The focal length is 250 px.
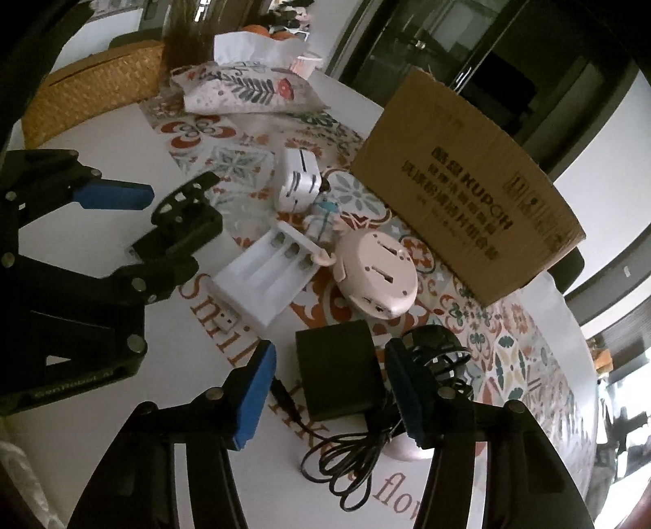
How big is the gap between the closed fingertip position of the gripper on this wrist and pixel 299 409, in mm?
43

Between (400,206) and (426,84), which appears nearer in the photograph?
(426,84)

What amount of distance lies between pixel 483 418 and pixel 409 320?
0.460ft

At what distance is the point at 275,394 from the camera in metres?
0.131

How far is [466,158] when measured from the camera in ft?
0.578

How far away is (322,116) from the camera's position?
1.170ft

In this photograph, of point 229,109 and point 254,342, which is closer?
point 254,342

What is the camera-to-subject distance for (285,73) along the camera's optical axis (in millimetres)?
269

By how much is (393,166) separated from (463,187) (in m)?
0.073

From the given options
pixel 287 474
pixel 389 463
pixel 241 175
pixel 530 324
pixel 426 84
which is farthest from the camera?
pixel 530 324

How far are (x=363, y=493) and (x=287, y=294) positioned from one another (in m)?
0.142

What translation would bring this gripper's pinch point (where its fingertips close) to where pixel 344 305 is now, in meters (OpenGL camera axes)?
(0.010, 0.018, -0.054)

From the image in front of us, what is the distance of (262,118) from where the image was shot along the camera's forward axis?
28.9 centimetres

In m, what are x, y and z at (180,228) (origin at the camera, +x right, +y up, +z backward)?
(-0.092, 0.033, -0.134)

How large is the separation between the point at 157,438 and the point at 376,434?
99 mm

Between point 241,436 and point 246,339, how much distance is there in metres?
0.087

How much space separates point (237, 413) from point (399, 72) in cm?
179.8

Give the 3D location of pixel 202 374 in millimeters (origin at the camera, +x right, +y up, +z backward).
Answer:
(-72, -53, -122)

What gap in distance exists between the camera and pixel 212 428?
0.188 ft

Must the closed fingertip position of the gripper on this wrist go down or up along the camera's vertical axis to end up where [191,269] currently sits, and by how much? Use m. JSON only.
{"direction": "up", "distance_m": 0.043}

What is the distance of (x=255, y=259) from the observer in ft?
0.542

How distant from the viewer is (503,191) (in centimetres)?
17.0

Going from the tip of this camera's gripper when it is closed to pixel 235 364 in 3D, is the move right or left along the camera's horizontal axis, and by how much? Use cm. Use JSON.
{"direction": "left", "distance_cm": 5.5}

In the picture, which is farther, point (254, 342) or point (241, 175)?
point (241, 175)

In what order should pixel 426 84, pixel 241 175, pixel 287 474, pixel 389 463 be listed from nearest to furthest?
1. pixel 287 474
2. pixel 389 463
3. pixel 426 84
4. pixel 241 175

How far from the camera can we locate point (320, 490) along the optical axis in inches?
4.30

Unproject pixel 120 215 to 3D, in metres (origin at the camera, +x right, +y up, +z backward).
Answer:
(-0.168, 0.052, -0.145)
